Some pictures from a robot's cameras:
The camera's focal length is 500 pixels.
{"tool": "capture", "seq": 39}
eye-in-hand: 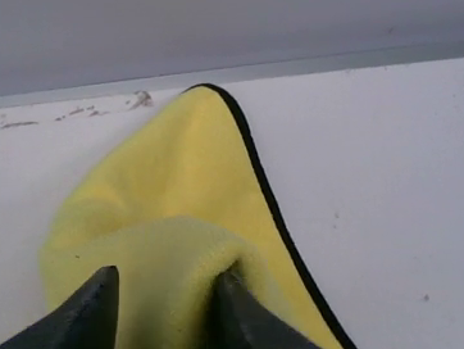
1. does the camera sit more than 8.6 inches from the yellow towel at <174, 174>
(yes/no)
Yes.
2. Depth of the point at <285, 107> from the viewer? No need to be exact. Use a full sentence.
The z-distance from the camera to the point at <285, 107> is 15 inches.
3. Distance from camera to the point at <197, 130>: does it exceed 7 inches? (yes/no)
Yes.
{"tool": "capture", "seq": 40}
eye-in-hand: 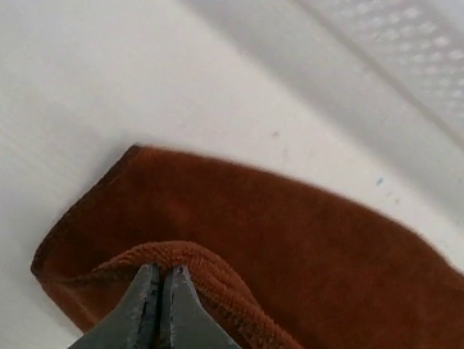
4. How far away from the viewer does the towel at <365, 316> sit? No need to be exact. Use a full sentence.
The distance between the camera and the towel at <365, 316> comes out to 12 inches.
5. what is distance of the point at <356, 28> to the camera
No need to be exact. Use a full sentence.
Seen from the camera, the point at <356, 28> lies at a depth of 11 inches.
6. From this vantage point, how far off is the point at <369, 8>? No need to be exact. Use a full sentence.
The point at <369, 8> lies at roughly 10 inches from the camera.
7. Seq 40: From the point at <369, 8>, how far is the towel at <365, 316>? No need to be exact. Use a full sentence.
Taking depth into account, the point at <369, 8> and the towel at <365, 316> are 7 inches apart.
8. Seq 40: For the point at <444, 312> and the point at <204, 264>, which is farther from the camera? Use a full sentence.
Between the point at <444, 312> and the point at <204, 264>, the object deeper in the scene is the point at <444, 312>.
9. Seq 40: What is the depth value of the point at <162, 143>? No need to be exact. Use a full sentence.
The point at <162, 143> has a depth from the camera of 10 inches.
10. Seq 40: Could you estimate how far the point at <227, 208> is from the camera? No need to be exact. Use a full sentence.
The z-distance from the camera to the point at <227, 208> is 10 inches.
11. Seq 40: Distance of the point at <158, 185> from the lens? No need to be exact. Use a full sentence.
The depth of the point at <158, 185> is 10 inches.
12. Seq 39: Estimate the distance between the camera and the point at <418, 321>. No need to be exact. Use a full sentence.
The point at <418, 321> has a depth from the camera of 13 inches.
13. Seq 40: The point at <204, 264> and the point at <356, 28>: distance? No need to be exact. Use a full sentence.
The real-world distance between the point at <204, 264> and the point at <356, 28> is approximately 6 inches.
